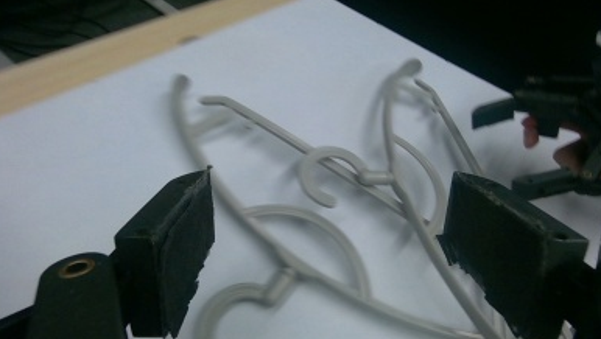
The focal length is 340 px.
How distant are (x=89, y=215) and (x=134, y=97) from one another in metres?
0.15

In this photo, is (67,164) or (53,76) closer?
(67,164)

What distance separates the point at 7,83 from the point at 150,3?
1.66m

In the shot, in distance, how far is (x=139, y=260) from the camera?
0.07 metres

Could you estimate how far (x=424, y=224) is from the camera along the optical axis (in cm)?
29.1

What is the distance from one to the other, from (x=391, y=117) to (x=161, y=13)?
172.7 cm

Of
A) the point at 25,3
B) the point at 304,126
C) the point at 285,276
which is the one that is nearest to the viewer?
the point at 285,276

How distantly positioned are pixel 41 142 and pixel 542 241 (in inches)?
14.65

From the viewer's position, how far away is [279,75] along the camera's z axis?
1.390 ft

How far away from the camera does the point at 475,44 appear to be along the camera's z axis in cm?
59.7

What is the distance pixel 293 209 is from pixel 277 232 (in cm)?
2.4

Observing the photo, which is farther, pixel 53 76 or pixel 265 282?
pixel 53 76

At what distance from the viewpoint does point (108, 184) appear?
0.29m

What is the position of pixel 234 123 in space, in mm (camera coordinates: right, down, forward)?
(-70, -49, 359)

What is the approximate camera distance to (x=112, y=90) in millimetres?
360

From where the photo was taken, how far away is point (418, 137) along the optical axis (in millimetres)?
393

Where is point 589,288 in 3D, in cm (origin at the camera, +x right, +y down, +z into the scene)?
(5.5, 2.3, 6.3)

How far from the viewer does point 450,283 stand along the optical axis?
0.26 m

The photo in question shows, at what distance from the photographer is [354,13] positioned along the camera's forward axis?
557 mm

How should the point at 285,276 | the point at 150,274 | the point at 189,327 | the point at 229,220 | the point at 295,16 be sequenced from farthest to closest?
the point at 295,16, the point at 229,220, the point at 285,276, the point at 189,327, the point at 150,274

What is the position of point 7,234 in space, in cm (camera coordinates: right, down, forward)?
(-21.9, 4.8, 25.0)

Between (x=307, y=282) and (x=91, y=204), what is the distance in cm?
18.7
